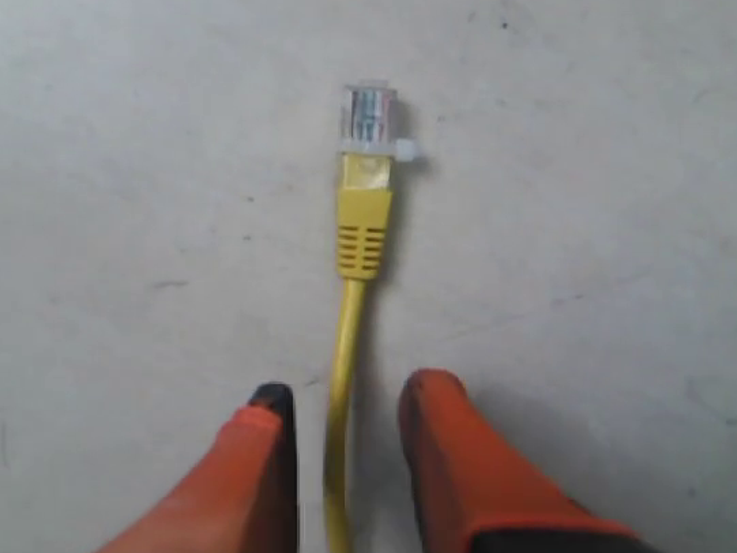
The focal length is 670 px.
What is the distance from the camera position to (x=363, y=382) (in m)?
0.150

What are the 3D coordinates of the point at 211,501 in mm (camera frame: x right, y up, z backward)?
(-19, -27, -80)

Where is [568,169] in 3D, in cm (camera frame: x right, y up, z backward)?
(4.3, 2.3, -14.6)

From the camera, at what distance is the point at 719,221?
0.148 metres

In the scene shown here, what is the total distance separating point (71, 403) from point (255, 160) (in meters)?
0.067

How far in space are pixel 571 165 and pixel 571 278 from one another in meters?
0.025

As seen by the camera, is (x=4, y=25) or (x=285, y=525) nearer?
(x=285, y=525)

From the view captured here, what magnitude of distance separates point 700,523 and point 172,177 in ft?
0.461

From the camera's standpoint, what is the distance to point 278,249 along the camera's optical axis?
0.477ft

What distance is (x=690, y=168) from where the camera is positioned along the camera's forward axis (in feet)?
0.481

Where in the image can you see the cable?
(346, 335)

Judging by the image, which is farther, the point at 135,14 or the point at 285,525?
the point at 135,14

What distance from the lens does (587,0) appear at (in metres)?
0.142

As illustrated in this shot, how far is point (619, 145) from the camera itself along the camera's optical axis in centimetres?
14.6

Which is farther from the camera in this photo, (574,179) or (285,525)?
(574,179)

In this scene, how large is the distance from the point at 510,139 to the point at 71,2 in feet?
0.319

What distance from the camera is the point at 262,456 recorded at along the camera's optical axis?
3.56 inches

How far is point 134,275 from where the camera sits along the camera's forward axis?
0.145 metres
